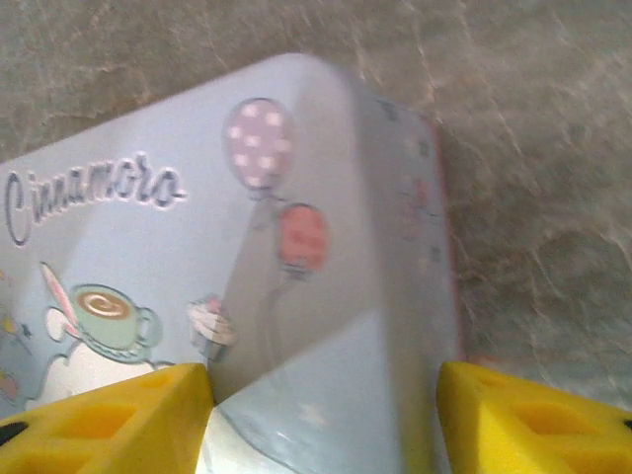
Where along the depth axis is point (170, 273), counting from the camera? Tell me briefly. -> Depth: 0.096 meters.
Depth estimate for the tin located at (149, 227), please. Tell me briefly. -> Somewhere near 0.097 meters.
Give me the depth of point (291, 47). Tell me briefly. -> That's 0.149 meters.
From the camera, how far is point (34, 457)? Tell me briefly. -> About 0.058 meters from the camera.
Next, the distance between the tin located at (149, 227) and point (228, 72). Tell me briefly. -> My estimate is 0.096 meters.
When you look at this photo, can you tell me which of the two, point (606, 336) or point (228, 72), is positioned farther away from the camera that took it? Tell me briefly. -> Point (228, 72) is the more distant one.
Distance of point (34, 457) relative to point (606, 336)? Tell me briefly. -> Looks like 0.142 meters.
